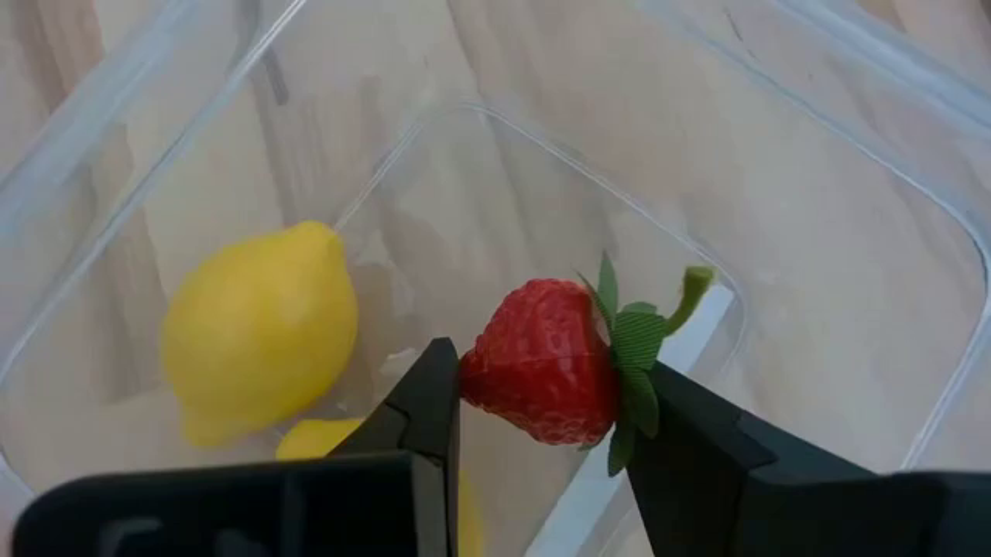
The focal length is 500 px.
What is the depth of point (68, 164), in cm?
15.8
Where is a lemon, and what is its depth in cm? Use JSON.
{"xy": [260, 331], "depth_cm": 10.9}
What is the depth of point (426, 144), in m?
0.156
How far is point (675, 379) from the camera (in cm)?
8.7
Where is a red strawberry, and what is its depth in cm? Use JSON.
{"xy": [544, 361], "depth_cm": 9.0}
